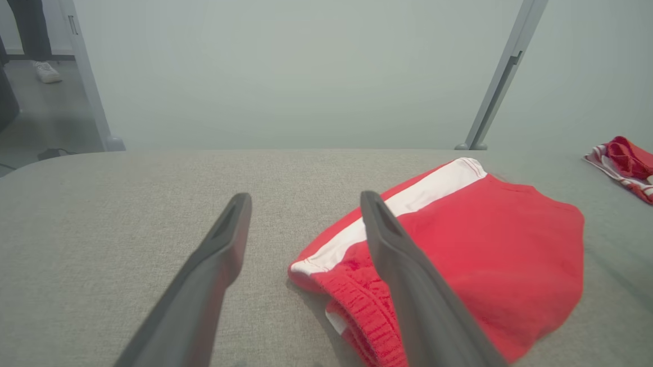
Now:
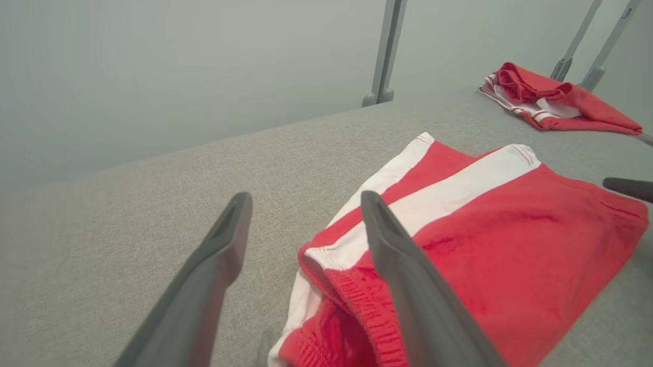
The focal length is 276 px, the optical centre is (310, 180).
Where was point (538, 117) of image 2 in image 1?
[647, 191]
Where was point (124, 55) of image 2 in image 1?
[270, 70]
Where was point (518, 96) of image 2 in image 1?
[628, 169]
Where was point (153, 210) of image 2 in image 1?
[297, 181]
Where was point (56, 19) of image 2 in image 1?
[234, 33]
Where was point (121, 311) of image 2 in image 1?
[280, 238]
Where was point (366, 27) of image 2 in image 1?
[473, 83]
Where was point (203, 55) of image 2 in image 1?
[328, 81]
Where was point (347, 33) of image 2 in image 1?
[454, 85]
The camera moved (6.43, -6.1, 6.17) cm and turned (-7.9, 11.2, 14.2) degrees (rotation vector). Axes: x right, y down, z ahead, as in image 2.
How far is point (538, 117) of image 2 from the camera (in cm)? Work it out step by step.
Same point in image 1: (647, 191)
Lens distortion: too large to triangulate
Depth by eye ≈ 38.8 cm
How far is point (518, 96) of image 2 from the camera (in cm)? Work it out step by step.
Same point in image 1: (628, 169)
Lens distortion: too large to triangulate
Depth by eye ≈ 43.6 cm
